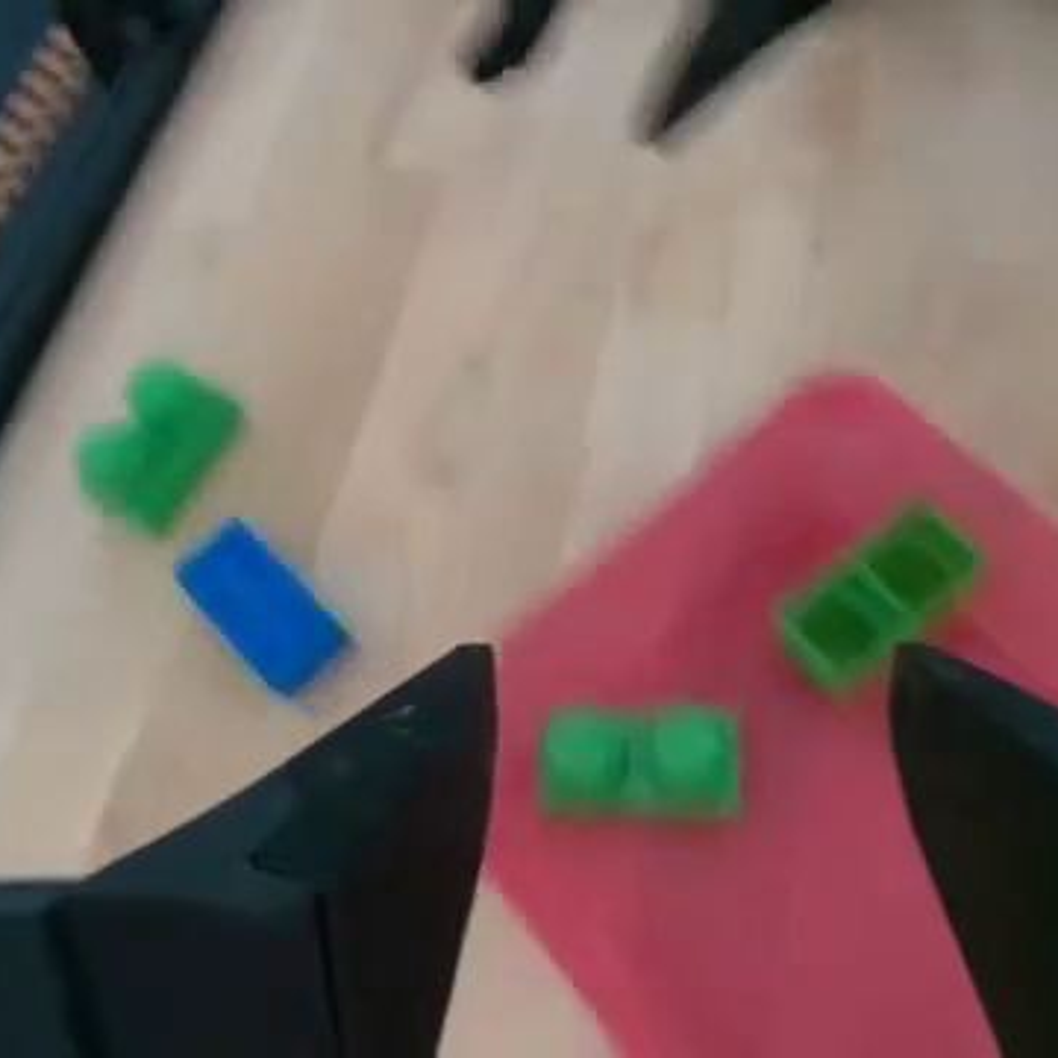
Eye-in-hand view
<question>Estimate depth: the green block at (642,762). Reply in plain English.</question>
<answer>Estimated at 0.285 m.</answer>
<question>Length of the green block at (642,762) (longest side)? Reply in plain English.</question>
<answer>About 0.058 m.</answer>
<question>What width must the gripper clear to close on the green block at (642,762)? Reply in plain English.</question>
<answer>About 0.032 m.</answer>
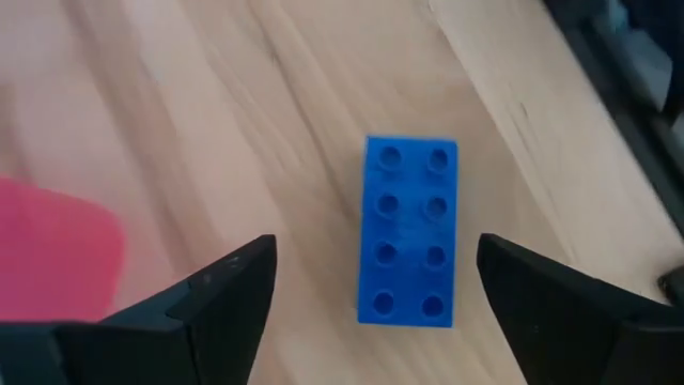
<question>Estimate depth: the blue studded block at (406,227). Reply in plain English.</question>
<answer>Estimated at 0.115 m.</answer>
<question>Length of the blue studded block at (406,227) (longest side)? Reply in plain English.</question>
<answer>About 0.062 m.</answer>
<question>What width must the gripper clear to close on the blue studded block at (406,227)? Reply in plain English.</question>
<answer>About 0.031 m.</answer>
